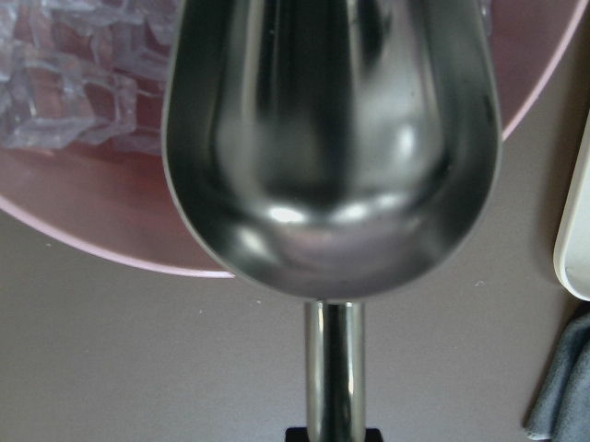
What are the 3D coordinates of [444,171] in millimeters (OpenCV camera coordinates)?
(45, -15, 129)

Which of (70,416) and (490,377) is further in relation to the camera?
(490,377)

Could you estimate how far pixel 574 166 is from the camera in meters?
0.252

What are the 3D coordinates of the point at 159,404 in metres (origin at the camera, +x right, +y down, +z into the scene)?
(-0.080, 0.110, 0.252)

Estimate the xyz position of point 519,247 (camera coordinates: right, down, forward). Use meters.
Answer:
(0.137, 0.017, 0.262)

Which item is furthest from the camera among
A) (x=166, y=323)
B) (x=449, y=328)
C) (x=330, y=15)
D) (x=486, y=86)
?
(x=449, y=328)

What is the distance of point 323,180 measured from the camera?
118 mm

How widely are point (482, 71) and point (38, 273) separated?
22.4cm

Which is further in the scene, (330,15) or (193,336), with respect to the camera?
(193,336)

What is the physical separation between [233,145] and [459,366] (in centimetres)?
23.2

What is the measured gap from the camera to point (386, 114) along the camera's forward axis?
12.2cm

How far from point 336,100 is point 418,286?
0.169 meters

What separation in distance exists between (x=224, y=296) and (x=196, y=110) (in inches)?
5.28

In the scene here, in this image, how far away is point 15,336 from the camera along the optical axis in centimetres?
22.6

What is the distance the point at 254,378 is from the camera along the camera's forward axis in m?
0.257

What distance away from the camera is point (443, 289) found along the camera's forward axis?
26.2cm

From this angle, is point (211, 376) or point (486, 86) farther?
point (211, 376)

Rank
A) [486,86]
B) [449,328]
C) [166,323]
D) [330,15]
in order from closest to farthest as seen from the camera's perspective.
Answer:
[330,15]
[486,86]
[166,323]
[449,328]

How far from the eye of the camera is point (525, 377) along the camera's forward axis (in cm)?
29.2

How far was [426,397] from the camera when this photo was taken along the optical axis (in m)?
0.282

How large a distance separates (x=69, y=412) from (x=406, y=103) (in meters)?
0.248

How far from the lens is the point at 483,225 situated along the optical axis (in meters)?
0.253
